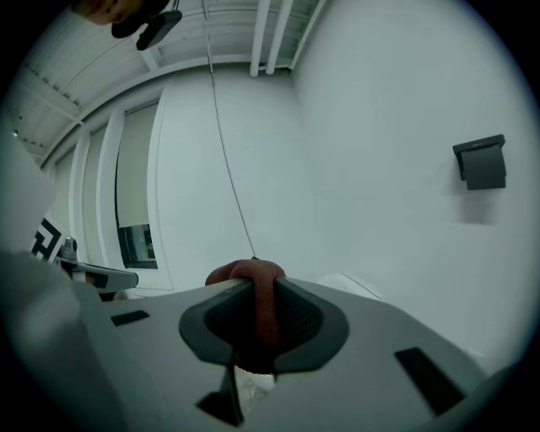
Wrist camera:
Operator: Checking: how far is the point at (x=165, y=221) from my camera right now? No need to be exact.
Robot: Approx. 0.94 metres.
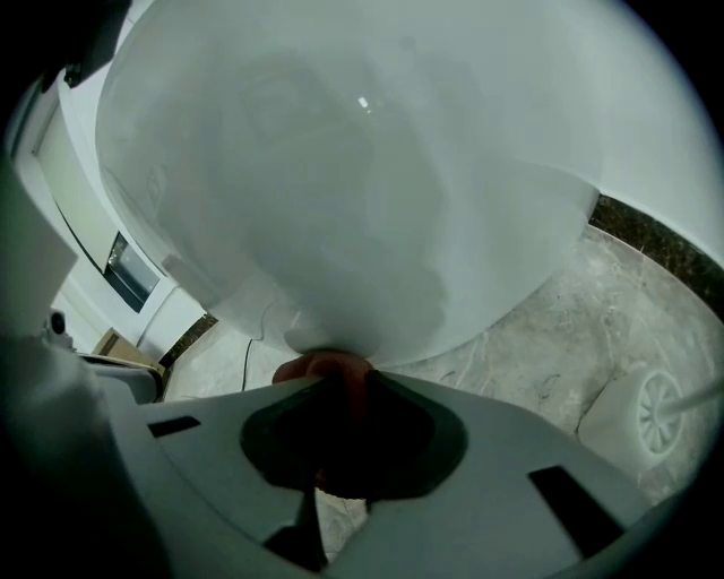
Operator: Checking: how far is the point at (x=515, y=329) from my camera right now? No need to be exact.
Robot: Approx. 0.22 metres.
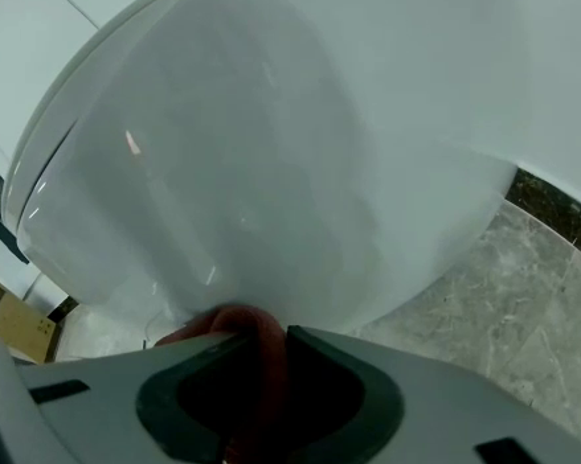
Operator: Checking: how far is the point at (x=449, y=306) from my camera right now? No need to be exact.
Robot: Approx. 0.30 metres.
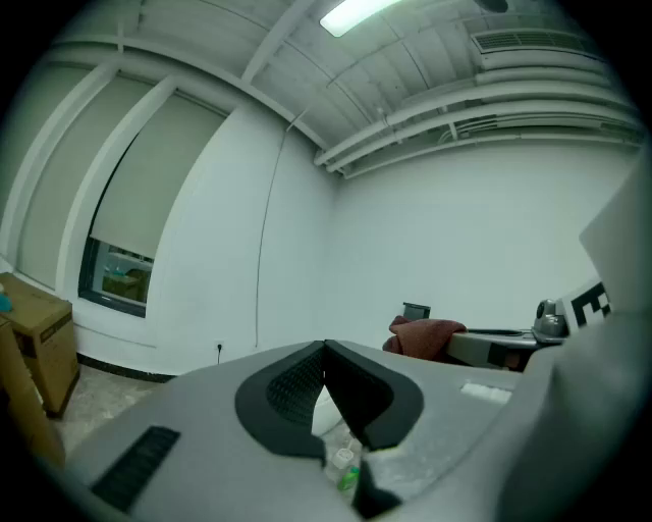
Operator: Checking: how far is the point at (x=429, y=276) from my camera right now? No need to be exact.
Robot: Approx. 1.00 metres.
